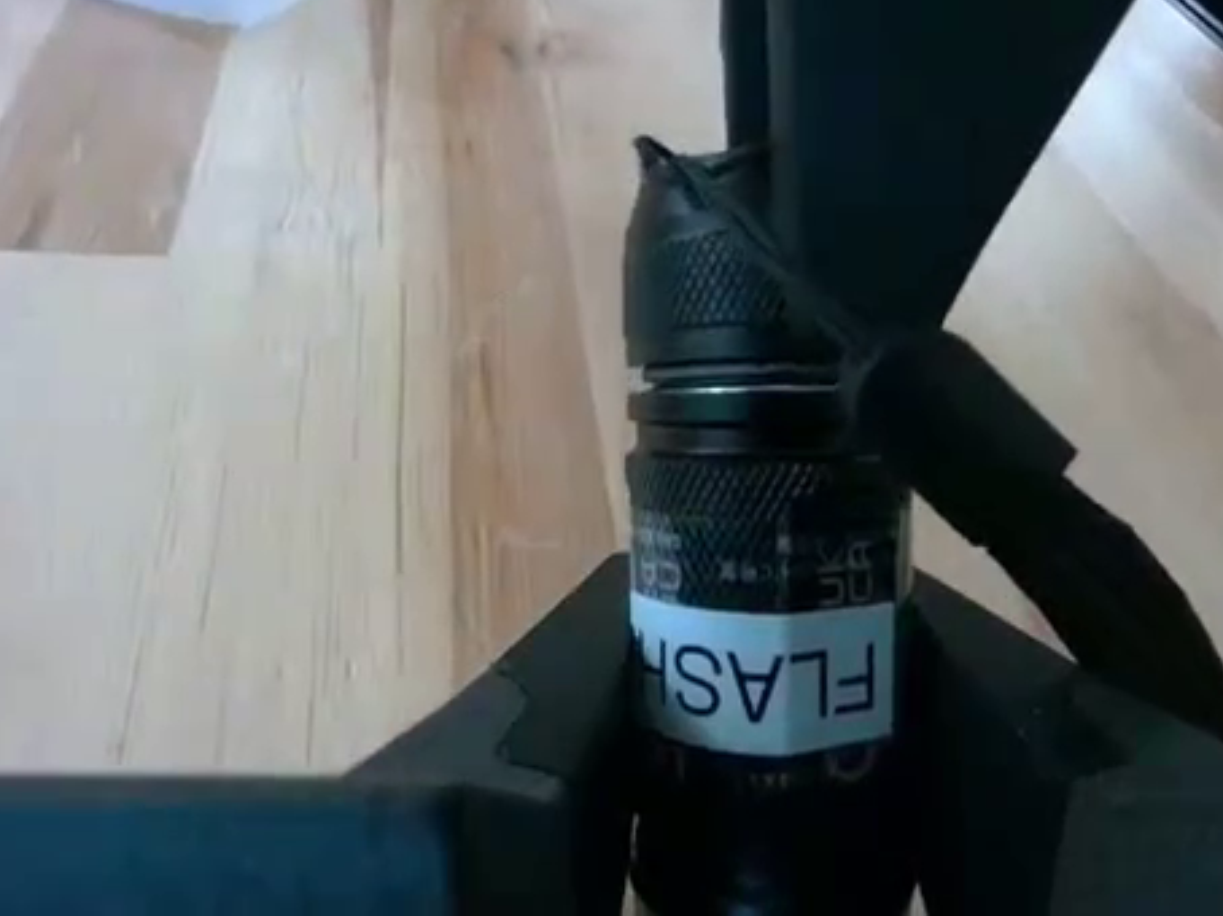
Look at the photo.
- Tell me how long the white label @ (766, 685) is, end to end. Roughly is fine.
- 1 inch.
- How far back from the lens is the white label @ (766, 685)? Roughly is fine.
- 3 inches.
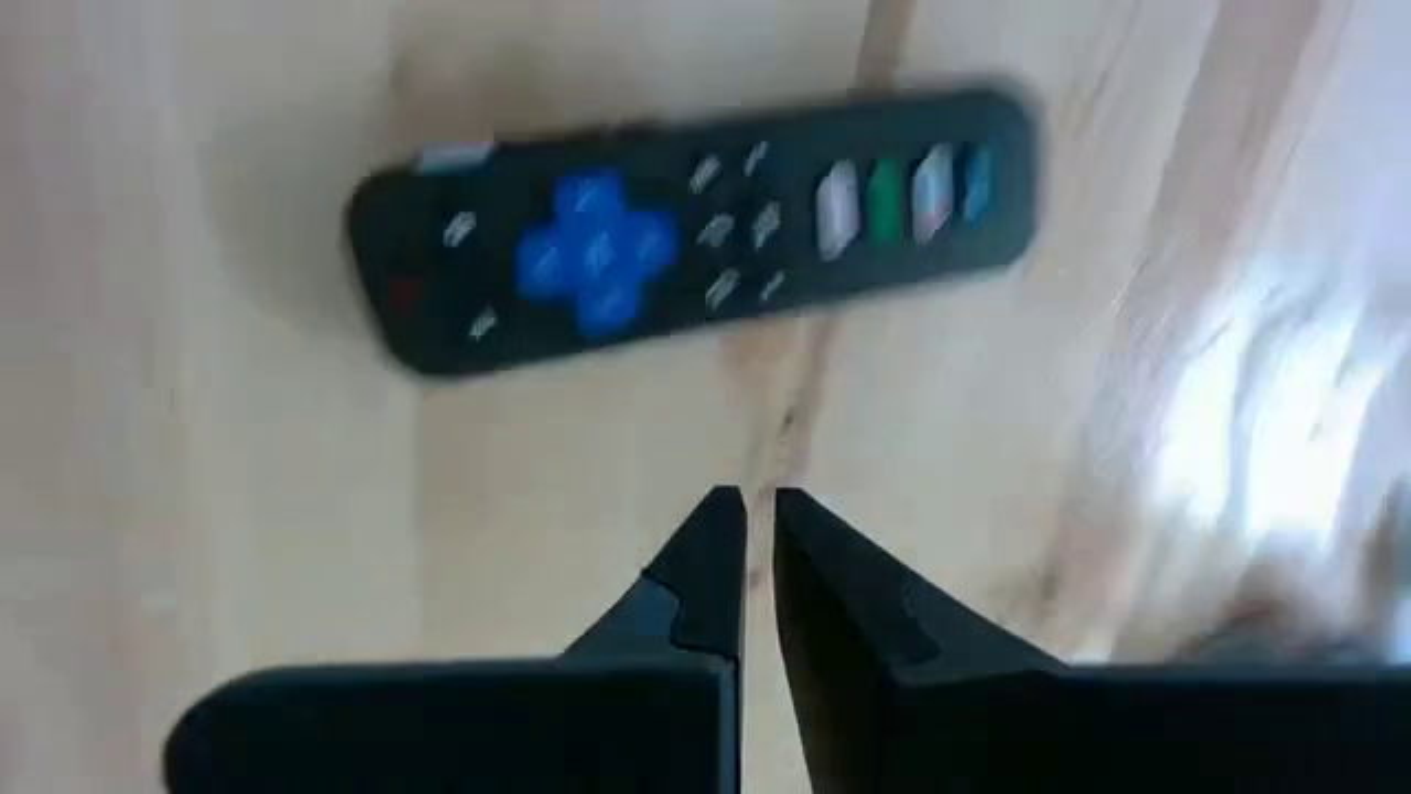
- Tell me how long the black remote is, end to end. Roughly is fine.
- 6 inches.
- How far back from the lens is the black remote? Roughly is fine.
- 6 inches.
